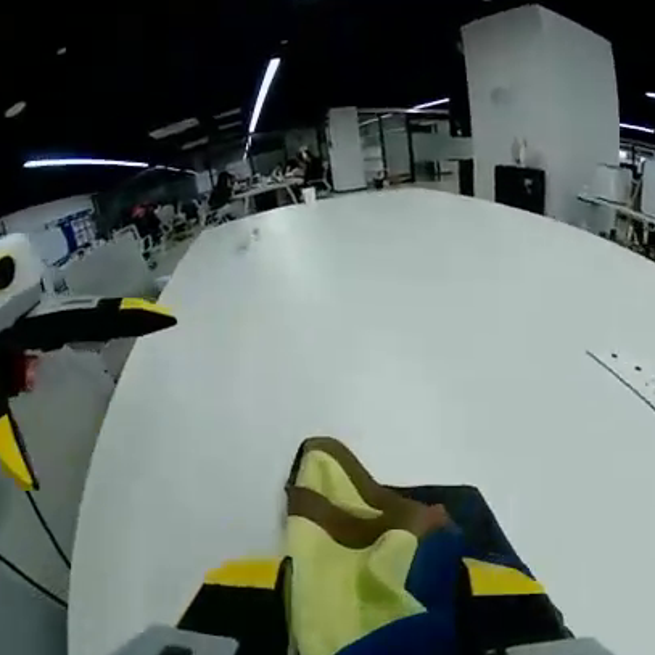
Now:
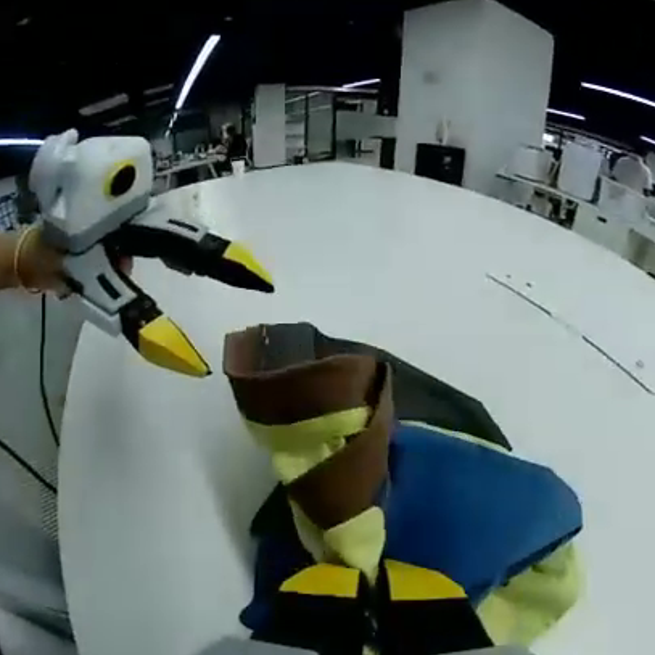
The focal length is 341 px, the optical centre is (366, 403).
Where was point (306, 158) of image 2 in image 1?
[386, 181]
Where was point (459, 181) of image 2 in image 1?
[541, 207]
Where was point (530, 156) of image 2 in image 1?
[609, 176]
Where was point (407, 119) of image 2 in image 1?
[482, 140]
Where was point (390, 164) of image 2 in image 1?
[469, 189]
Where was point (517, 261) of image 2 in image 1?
[620, 327]
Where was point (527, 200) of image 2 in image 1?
[610, 225]
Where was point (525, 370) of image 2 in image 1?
[626, 529]
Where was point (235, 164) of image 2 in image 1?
[307, 192]
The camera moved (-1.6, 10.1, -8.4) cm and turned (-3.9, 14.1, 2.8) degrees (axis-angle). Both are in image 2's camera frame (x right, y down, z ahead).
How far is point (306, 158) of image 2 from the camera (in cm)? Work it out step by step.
Same point in image 1: (386, 181)
Lens distortion: too large to triangulate
Estimated depth ≈ 517.4 cm
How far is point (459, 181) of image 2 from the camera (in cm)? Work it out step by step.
Same point in image 1: (541, 207)
Lens distortion: too large to triangulate
Estimated depth ≈ 222.8 cm
